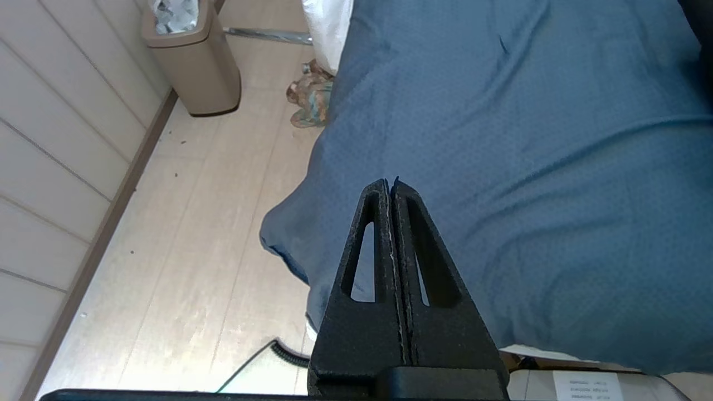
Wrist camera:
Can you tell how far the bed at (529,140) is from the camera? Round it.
Approximately 38 cm.

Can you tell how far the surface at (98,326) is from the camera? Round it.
Approximately 106 cm.

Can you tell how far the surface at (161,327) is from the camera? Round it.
Approximately 105 cm.

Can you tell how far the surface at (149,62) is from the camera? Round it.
Approximately 124 cm.

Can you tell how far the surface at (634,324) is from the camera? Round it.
Approximately 39 cm.

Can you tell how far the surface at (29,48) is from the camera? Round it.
Approximately 87 cm.

